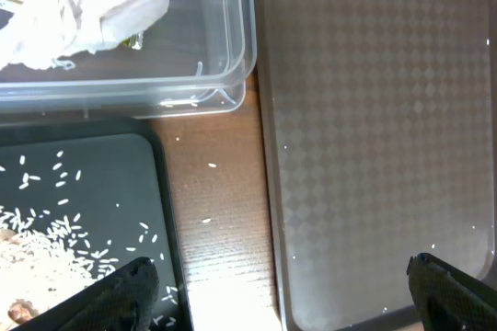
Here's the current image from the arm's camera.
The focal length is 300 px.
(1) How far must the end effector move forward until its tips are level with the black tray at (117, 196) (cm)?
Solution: approx. 12.4 cm
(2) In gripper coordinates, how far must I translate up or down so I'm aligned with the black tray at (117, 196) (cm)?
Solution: 4.9 cm down
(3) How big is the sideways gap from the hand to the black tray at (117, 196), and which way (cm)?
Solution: 12.5 cm to the left
